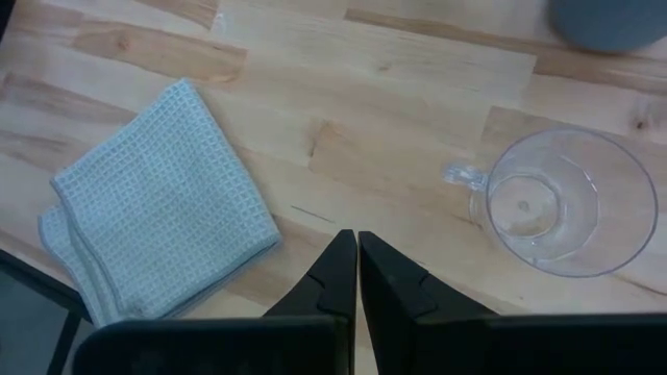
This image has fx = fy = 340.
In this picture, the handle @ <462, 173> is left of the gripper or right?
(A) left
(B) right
(B) right
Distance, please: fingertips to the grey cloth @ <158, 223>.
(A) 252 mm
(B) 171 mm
(A) 252 mm
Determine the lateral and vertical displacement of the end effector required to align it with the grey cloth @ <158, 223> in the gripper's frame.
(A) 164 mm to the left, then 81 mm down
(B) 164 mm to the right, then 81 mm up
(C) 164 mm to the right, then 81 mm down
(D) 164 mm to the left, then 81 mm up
(A) 164 mm to the left, then 81 mm down
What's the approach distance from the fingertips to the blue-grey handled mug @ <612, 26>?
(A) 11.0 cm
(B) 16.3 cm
(B) 16.3 cm
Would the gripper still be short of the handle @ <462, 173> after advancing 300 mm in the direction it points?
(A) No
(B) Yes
(A) No
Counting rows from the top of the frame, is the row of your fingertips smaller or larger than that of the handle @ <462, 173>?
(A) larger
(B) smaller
(A) larger
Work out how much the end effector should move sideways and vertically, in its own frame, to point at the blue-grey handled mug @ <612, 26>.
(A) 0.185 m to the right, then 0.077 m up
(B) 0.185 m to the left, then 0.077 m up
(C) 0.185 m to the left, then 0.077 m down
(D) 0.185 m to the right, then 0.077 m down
(A) 0.185 m to the right, then 0.077 m up
